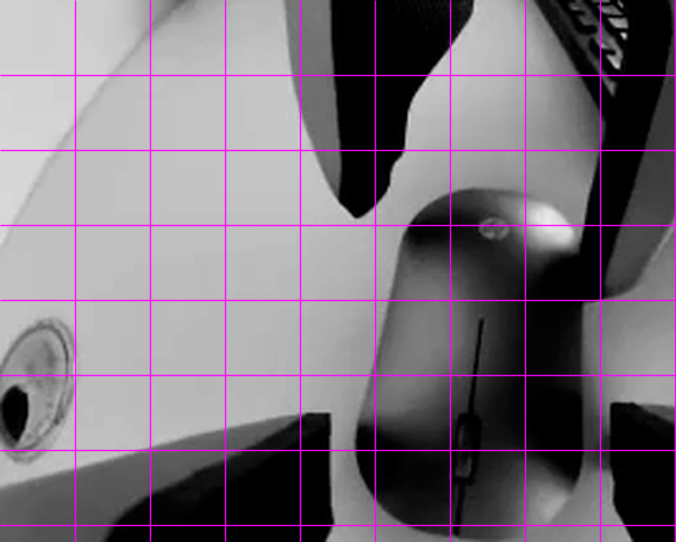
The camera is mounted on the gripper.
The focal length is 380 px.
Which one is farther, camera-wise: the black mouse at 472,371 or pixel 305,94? pixel 305,94
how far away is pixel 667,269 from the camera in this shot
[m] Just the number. 0.111
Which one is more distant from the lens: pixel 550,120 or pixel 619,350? pixel 550,120
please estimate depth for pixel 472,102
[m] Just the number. 0.183
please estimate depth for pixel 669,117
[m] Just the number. 0.065
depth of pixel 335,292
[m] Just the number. 0.155
